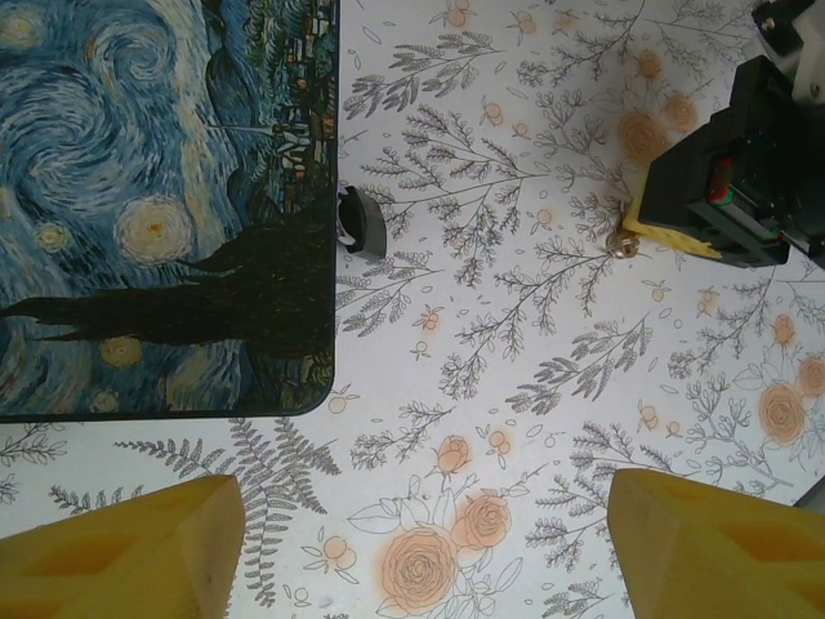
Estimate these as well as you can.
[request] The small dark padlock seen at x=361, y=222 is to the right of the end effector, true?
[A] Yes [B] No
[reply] [B] No
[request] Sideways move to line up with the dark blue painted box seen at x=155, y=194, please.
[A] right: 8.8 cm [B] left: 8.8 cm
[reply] [B] left: 8.8 cm
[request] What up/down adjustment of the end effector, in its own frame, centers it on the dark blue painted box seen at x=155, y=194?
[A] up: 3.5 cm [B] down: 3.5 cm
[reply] [A] up: 3.5 cm
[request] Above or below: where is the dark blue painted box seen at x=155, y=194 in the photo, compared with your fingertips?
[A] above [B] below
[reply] [A] above
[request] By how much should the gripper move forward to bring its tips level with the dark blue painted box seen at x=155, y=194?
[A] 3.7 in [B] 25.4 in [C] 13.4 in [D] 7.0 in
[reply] [A] 3.7 in
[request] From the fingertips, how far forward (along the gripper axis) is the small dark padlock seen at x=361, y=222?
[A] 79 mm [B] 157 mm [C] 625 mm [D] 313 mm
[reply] [B] 157 mm
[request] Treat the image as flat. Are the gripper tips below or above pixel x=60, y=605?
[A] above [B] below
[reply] [A] above
